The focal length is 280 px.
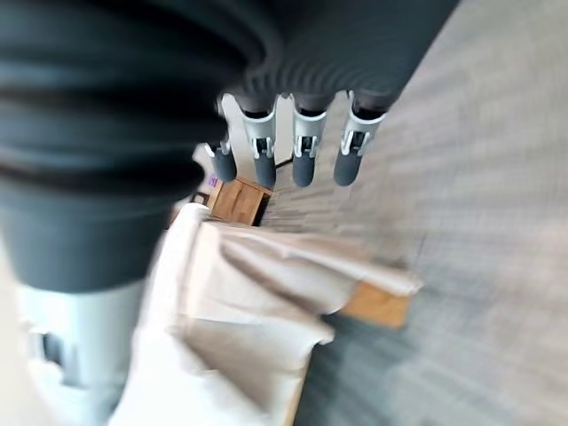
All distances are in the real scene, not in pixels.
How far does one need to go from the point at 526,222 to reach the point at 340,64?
71.6cm

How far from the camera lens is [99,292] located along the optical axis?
0.081m

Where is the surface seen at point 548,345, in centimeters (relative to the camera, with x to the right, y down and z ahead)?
(47.8, 20.5, 47.6)

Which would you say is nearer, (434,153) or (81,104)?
(81,104)

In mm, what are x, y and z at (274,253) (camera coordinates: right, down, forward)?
(9, 59, 618)

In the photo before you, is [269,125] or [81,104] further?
[269,125]

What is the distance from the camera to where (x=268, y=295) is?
58.4cm

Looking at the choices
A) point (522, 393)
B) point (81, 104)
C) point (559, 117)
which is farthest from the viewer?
point (559, 117)

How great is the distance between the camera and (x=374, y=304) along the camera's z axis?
709mm

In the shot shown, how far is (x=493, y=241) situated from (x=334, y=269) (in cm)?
35.1

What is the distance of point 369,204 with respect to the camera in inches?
40.07

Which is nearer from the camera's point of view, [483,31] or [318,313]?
[318,313]

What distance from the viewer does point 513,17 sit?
0.794m

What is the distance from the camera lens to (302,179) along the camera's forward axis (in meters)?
0.177

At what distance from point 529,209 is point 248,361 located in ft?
2.172

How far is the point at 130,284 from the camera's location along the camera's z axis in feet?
0.281

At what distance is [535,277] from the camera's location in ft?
1.737

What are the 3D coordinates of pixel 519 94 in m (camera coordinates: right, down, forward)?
(0.621, -0.329, 0.693)

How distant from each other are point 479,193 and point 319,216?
2.165ft

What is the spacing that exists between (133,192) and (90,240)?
19 mm

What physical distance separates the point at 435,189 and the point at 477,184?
0.363ft

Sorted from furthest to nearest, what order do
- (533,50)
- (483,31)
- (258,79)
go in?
(483,31), (533,50), (258,79)

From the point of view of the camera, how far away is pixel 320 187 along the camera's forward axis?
4.568ft
